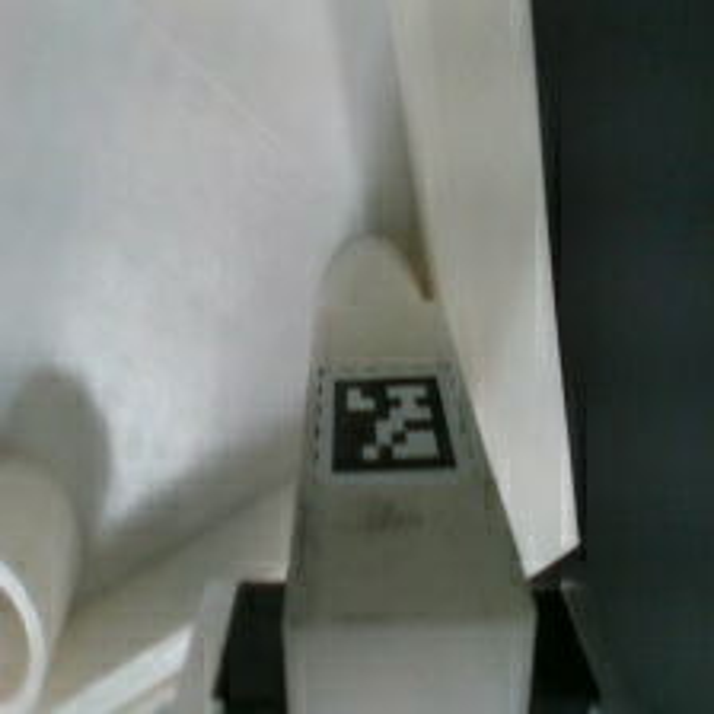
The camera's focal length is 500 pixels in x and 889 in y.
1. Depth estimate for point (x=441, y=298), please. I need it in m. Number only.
0.124
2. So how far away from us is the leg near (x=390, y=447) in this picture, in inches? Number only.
3.1
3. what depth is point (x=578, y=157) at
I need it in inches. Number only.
5.8
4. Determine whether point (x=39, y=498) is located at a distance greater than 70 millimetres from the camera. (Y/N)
Y
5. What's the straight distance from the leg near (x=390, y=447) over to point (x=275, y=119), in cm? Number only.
8.0
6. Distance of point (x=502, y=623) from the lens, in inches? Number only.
2.4
